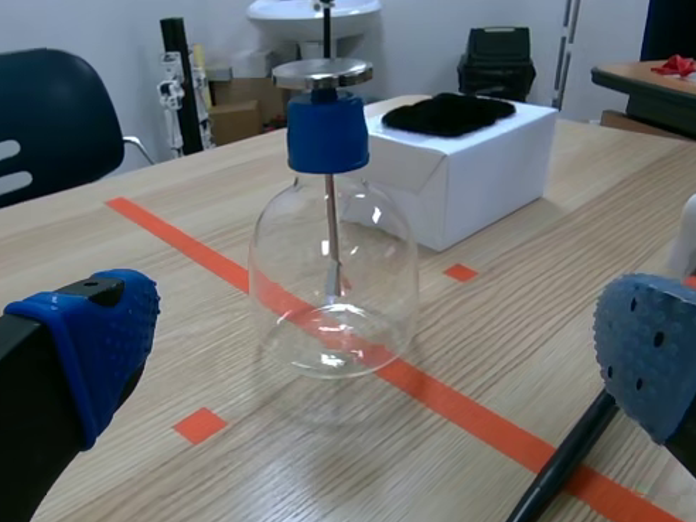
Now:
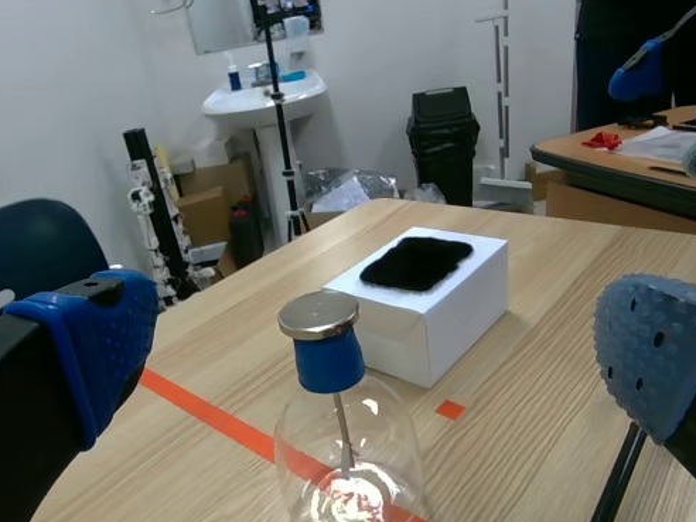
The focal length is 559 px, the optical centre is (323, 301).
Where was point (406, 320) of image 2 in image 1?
[427, 164]
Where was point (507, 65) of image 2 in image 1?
[577, 7]
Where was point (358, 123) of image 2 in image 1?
[408, 54]
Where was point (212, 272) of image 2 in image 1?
hidden
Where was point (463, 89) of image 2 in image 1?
[525, 30]
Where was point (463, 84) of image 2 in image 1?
[525, 25]
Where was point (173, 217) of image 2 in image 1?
[201, 121]
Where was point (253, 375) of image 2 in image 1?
[248, 221]
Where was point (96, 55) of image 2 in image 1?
out of view
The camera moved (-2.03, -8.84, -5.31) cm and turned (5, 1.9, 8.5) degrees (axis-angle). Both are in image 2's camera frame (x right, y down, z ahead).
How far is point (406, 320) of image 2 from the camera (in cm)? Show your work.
In image 1: (427, 164)
Lens distortion: small
Corrected for the turn = (427, 164) rotated by (-5, -1.9, -8.5) degrees = (389, 203)
Shift in y = 203 - 320 = -117 px
Pixels from centre = 203 - 301 = -98 px
Depth = (focal length · move down - pixels from centre · move ahead) / shift = (559 · (-8.84) - (-98) · (-5.31)) / (-117) = (-4941.56 - 520.38) / (-117) = -5461.94 / (-117) = 46.7 cm
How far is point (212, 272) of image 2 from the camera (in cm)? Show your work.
In image 1: hidden, so can't triangulate
Depth ≈ 235.2 cm
